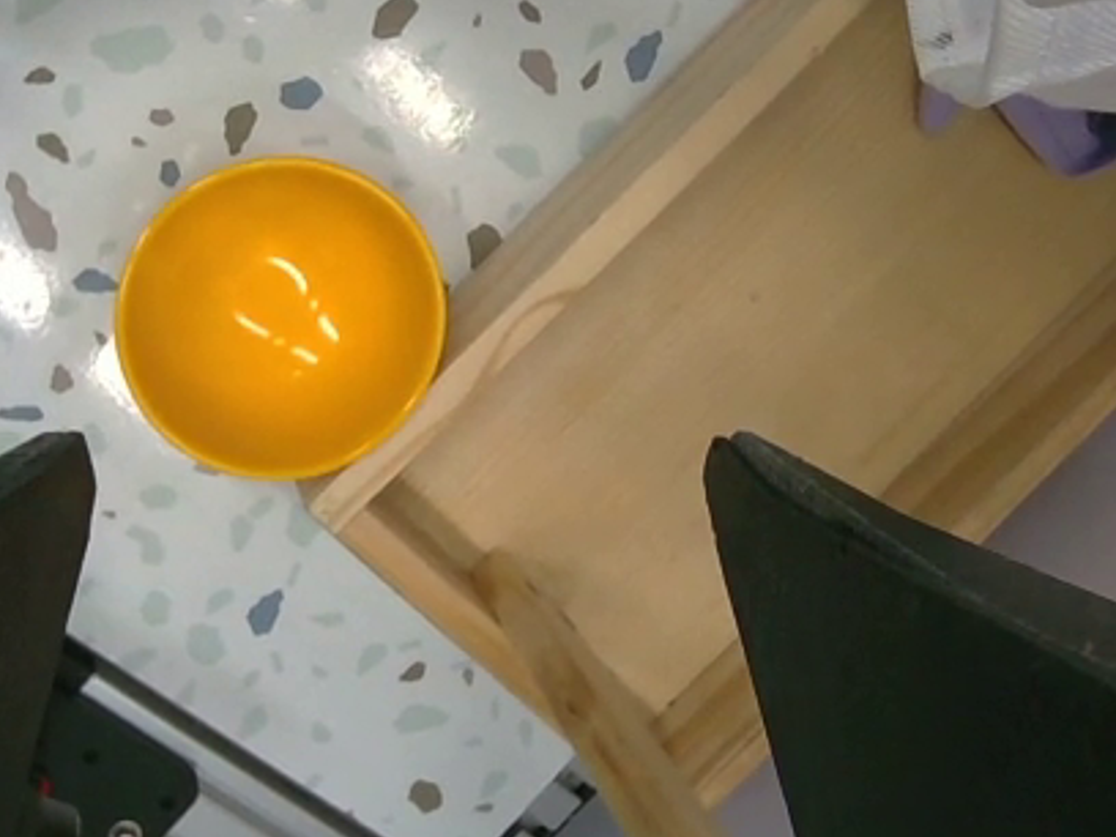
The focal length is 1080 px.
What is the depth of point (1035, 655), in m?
0.072
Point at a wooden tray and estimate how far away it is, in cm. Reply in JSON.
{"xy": [841, 285], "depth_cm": 47.0}
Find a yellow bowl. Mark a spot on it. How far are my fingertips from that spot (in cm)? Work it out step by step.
Where the fingertips would meet: pixel (394, 447), depth ≈ 14.9 cm
Yellow bowl: pixel (283, 288), depth ≈ 39.4 cm
Ahead = object depth - fingertip depth = 39.4 - 14.9 = 24.5 cm
Right of the fingertips ≈ -4.3 cm
Down from the fingertips ≈ -2.8 cm
Straight-line distance = √(ahead² + right² + down²) = √(24.5² + (-4.3)² + (-2.8)²) = 25.0 cm
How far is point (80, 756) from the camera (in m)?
0.435
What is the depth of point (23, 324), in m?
0.399
